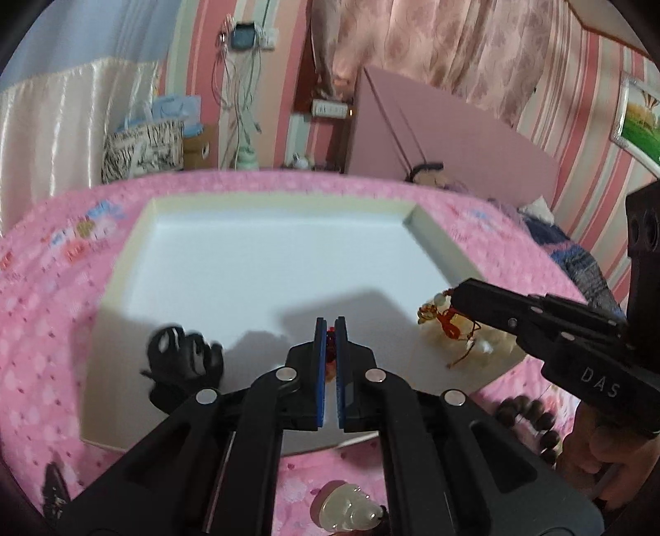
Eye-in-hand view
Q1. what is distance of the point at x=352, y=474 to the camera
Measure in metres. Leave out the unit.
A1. 0.109

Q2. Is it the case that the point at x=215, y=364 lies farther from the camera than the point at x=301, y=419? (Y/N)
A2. Y

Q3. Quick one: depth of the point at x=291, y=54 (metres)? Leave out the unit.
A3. 0.726

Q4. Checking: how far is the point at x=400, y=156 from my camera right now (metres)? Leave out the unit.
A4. 1.006

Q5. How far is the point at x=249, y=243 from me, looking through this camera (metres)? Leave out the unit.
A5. 0.244

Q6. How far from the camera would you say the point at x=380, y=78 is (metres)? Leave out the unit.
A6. 0.809

